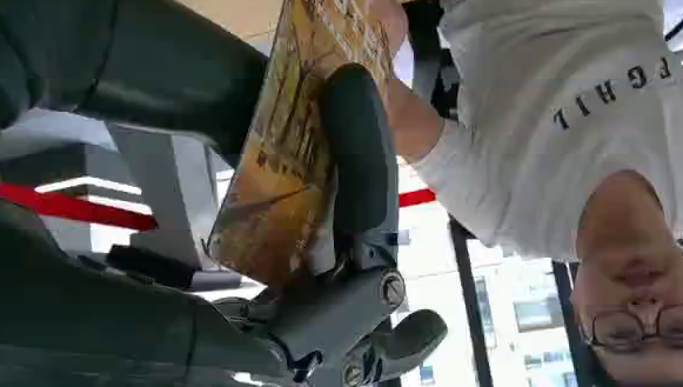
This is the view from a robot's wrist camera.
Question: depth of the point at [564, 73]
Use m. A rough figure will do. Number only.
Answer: 0.71

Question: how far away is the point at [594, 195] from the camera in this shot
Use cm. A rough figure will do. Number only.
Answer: 66

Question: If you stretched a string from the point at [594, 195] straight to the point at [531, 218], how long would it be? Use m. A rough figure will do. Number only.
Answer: 0.09

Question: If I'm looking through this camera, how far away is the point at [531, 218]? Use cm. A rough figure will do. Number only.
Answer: 70

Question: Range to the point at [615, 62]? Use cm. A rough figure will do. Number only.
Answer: 70

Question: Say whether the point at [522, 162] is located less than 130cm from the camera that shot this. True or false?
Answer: true

